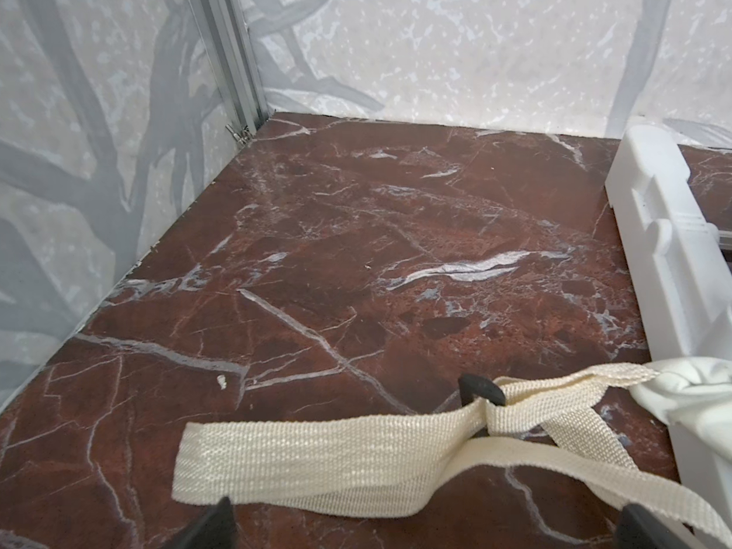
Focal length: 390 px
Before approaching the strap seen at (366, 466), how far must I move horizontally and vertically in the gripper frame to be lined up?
left by 2.5 centimetres and down by 4.6 centimetres
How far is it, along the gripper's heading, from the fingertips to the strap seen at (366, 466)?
5.8 centimetres
